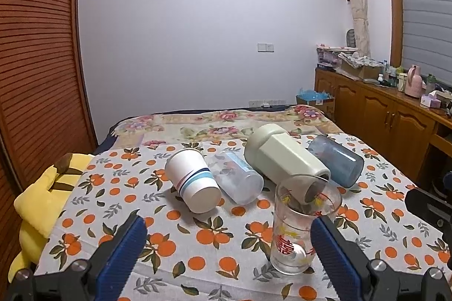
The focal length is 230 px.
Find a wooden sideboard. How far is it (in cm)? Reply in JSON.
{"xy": [394, 117], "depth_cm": 127.2}
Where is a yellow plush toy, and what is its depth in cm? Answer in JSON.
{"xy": [43, 202], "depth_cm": 40.7}
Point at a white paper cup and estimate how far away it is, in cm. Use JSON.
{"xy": [193, 180], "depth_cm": 30.9}
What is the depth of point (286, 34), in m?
2.03
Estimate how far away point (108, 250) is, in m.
0.08
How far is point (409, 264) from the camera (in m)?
0.21
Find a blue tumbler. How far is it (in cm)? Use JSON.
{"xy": [337, 160], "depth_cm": 36.4}
